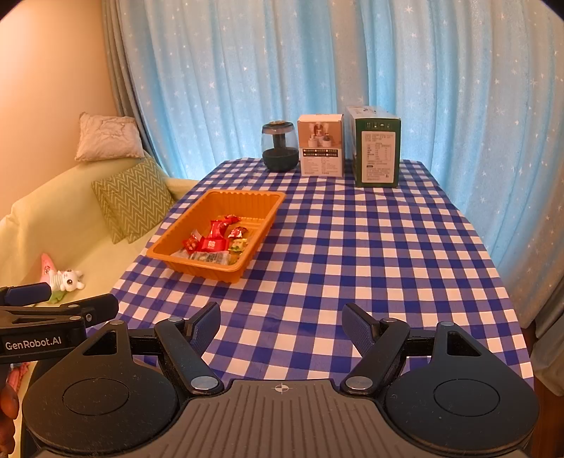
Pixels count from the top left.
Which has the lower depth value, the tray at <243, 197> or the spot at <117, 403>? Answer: spot at <117, 403>
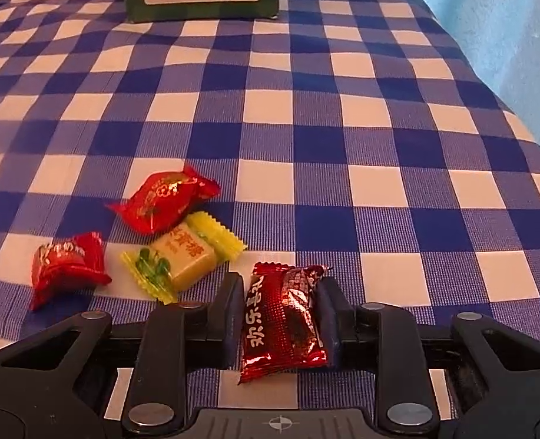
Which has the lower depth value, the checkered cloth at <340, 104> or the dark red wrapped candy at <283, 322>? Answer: dark red wrapped candy
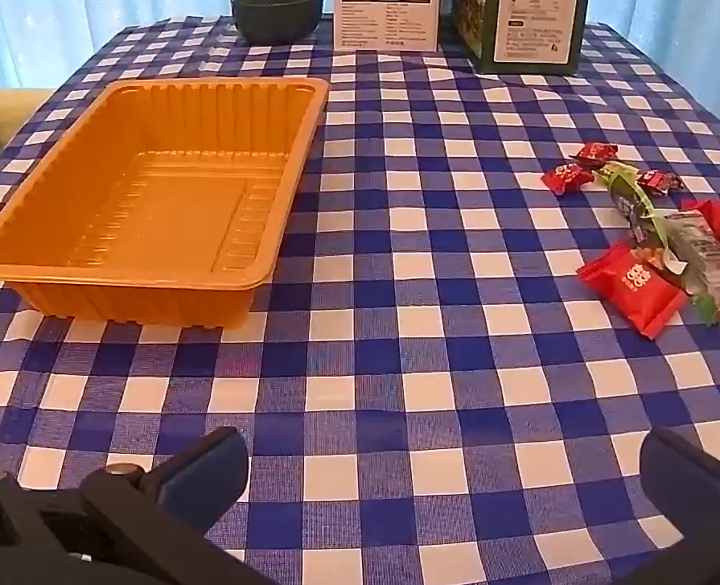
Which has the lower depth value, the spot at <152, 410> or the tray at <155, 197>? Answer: spot at <152, 410>
